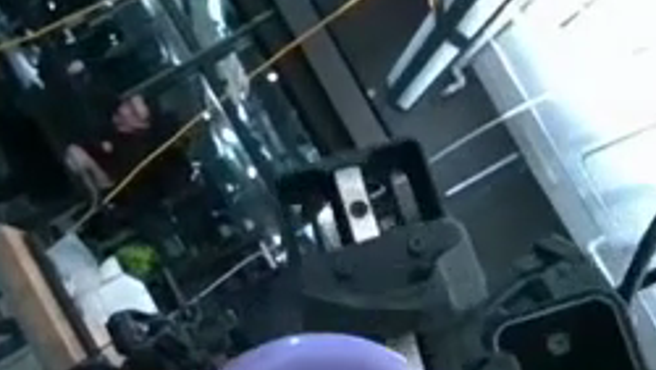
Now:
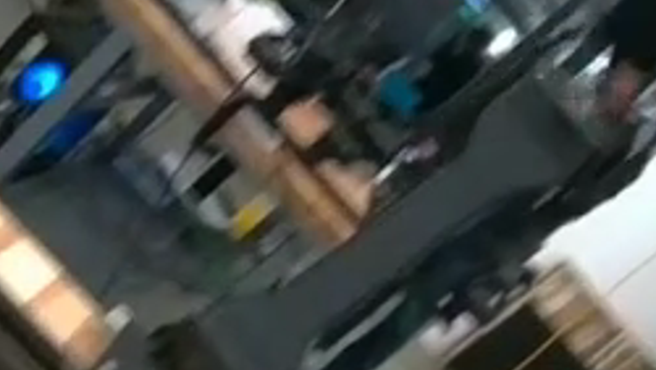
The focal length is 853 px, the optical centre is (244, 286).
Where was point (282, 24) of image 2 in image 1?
[146, 305]
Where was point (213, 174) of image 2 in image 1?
out of view
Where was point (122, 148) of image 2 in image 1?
out of view
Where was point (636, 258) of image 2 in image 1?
out of view
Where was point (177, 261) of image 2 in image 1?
out of view
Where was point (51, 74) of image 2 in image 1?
out of view
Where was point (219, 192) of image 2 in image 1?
out of view
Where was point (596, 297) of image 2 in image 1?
out of view
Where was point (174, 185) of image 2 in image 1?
out of view
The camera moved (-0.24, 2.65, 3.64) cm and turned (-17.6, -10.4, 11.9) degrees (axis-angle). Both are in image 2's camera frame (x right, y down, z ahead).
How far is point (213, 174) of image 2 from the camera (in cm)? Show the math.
Match in image 1: out of view, so can't triangulate
Estimated depth ≈ 316.6 cm
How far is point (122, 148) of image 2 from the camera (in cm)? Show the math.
Match in image 1: out of view, so can't triangulate
Estimated depth ≈ 297.0 cm
